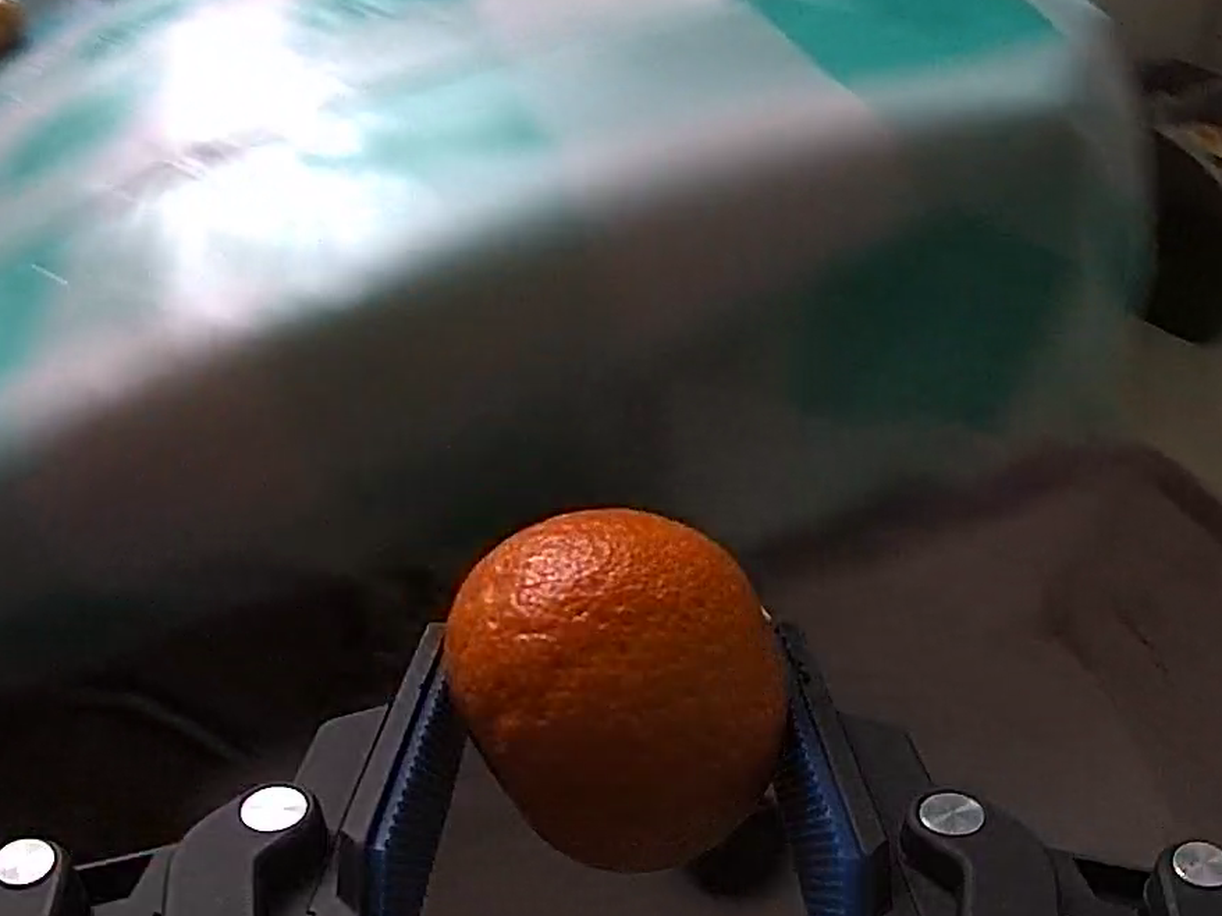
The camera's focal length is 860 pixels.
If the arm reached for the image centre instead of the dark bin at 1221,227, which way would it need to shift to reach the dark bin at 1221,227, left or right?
right
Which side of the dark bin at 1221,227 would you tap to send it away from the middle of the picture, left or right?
left
